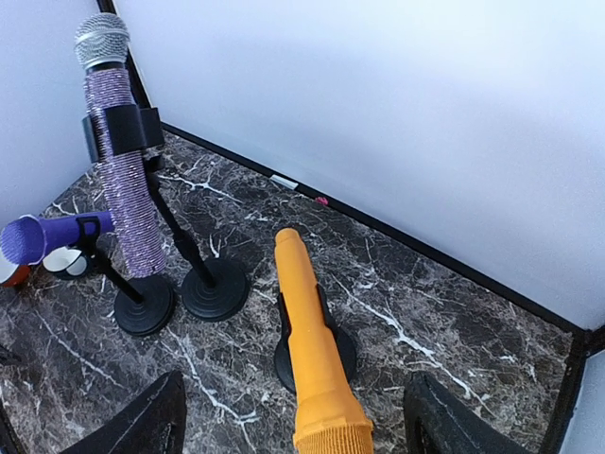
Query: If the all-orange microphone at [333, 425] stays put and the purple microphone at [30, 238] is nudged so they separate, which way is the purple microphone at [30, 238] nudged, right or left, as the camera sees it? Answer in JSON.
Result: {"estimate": "left"}
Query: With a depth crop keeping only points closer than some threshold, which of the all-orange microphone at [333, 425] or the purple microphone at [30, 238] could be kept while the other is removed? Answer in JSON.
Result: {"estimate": "the all-orange microphone"}
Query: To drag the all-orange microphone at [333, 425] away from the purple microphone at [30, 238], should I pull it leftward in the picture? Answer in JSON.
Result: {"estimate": "no"}
